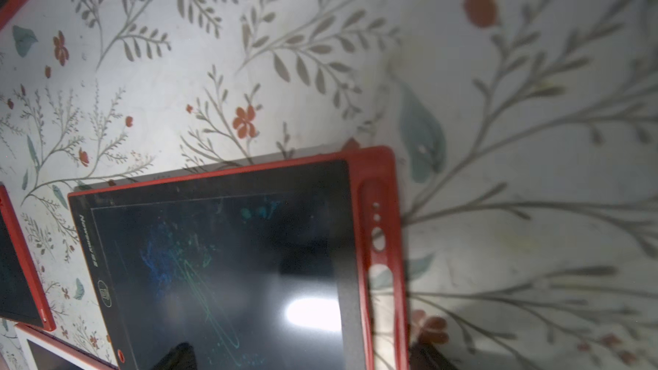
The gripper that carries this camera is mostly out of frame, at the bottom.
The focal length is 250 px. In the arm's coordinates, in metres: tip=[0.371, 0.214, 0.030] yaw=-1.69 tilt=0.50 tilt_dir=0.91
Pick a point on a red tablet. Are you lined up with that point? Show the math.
Red tablet: at (230, 260)
Where the gripper would land: (324, 333)
Error right in the picture ~ -0.050 m
Error up in the picture ~ 0.024 m
Picture right, in the arm's axes = (cos(yaw), sin(yaw)) = (cos(-1.69), sin(-1.69)) = (-0.119, -0.993)
Picture up, in the arm's axes = (-sin(yaw), cos(yaw)) = (0.993, -0.119)
Move = error right * picture right + error up * picture up = -0.050 * (-0.119, -0.993) + 0.024 * (0.993, -0.119) = (0.030, 0.047) m
Goal = tip + move = (0.371, 0.214) + (0.030, 0.047) = (0.401, 0.261) m
Distance to move = sqrt(0.030**2 + 0.047**2) = 0.056 m
Lined up (within 0.02 m)? 0.056 >= 0.02, so no
